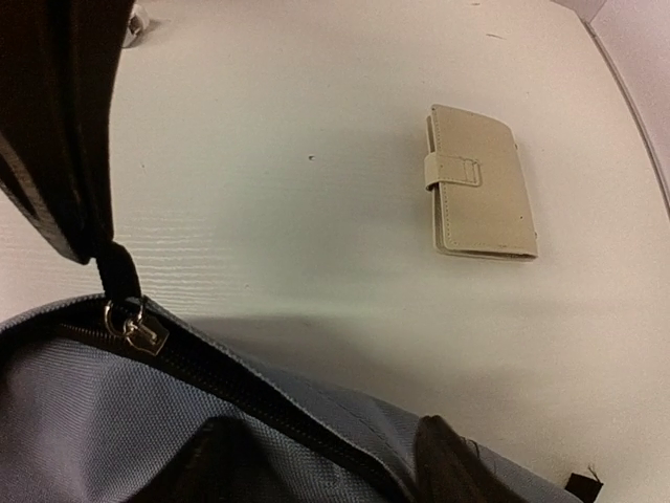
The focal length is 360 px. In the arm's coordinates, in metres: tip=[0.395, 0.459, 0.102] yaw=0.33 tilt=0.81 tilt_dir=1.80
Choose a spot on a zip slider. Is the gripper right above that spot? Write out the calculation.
Zip slider: at (131, 327)
Where the gripper would land: (335, 432)
Gap right in the image ≈ -0.053 m
Gap up in the image ≈ 0.025 m
Image right, in the arm's axes = (cos(yaw), sin(yaw)) = (cos(0.33), sin(0.33)) = (0.946, 0.324)
Image up, in the arm's axes = (-sin(yaw), cos(yaw)) = (-0.324, 0.946)
Move = gap right × image right + gap up × image up = -0.053 × (0.946, 0.324) + 0.025 × (-0.324, 0.946) = (-0.058, 0.006) m
Goal = tip + move = (0.395, 0.459) + (-0.058, 0.006) = (0.337, 0.465) m
Length of the move = √((-0.058)² + 0.006²) = 0.058 m
Lined up (within 0.02 m)? 0.058 ≥ 0.02, so no
